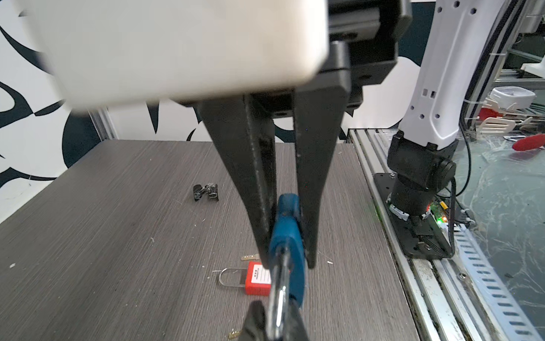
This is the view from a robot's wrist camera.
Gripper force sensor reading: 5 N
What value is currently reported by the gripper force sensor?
The gripper force sensor reports 5 N.
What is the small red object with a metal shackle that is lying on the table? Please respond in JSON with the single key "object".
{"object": "padlock"}
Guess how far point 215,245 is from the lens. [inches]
Around 16.3 inches
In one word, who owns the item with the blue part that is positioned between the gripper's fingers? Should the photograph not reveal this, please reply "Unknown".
Unknown
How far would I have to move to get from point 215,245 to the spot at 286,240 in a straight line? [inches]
Around 13.5 inches
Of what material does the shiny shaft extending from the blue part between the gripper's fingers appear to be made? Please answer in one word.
Metal
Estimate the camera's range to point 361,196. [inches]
Around 19.9 inches
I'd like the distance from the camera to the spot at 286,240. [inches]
Around 4.0 inches
